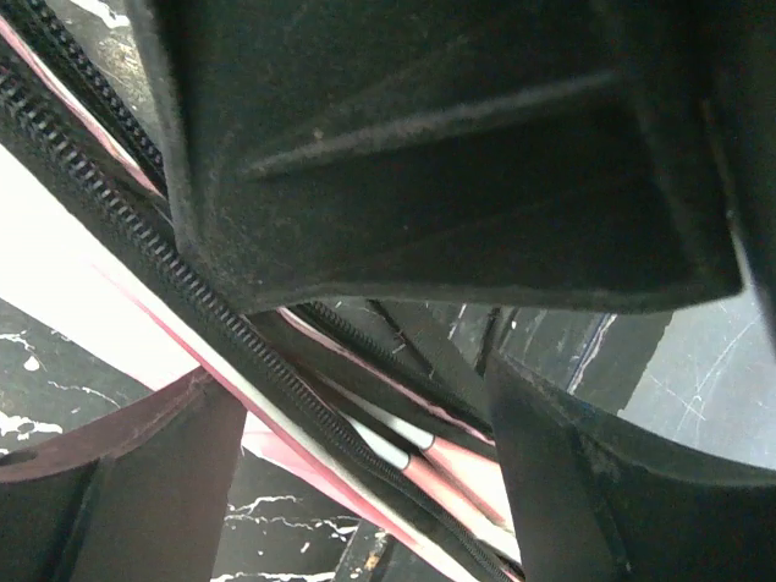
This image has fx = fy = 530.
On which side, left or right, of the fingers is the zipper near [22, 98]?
Left.

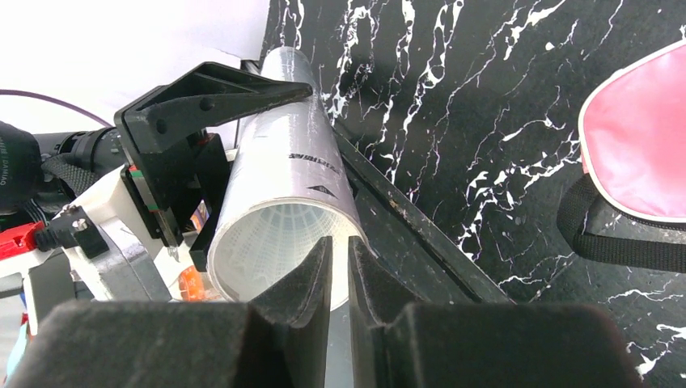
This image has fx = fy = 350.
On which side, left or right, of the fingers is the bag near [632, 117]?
Right.

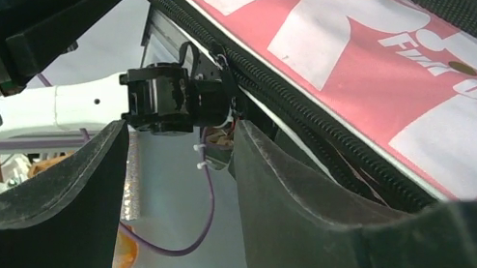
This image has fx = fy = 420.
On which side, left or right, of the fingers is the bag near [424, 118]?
Right.

